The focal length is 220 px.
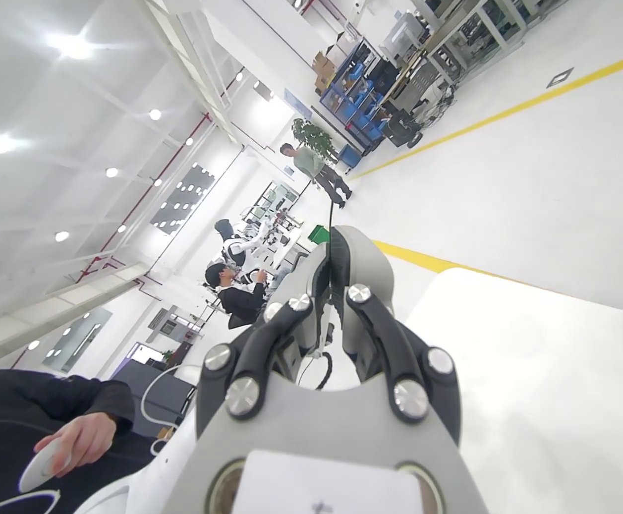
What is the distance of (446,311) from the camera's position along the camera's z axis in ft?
1.46

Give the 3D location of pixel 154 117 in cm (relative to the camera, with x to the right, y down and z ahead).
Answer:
(-351.1, -317.4, 505.7)

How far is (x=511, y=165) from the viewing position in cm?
133.1

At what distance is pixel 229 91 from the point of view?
616.5 centimetres

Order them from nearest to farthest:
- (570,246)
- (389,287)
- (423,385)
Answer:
(423,385) → (389,287) → (570,246)

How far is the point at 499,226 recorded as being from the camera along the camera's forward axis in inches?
46.49

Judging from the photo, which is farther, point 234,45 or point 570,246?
point 234,45

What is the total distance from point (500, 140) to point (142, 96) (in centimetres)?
624.4

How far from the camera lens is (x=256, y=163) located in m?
6.82

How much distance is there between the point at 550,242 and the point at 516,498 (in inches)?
45.14

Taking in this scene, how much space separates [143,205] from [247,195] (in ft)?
8.86

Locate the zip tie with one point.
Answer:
[330, 214]

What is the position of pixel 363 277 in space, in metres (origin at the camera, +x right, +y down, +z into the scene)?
(0.023, 0.008, 0.095)

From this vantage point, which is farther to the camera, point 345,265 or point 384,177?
point 384,177

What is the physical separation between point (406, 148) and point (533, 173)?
7.460 feet

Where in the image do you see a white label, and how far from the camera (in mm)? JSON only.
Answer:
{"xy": [330, 491], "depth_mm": 47}

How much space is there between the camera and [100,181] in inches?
194.71

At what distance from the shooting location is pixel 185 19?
3881mm

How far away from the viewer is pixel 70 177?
4341 mm
